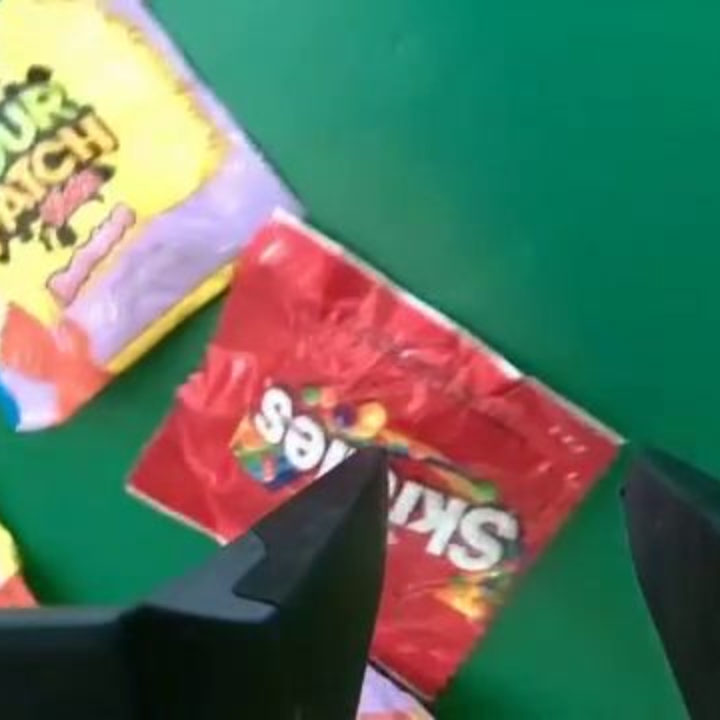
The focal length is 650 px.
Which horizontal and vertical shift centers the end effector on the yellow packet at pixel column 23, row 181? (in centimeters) left 10.3 and up 4.4
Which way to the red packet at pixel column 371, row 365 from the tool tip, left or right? left
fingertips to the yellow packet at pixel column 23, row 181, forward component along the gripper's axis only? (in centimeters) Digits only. 4.7
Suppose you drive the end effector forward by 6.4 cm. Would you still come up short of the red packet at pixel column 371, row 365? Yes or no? no
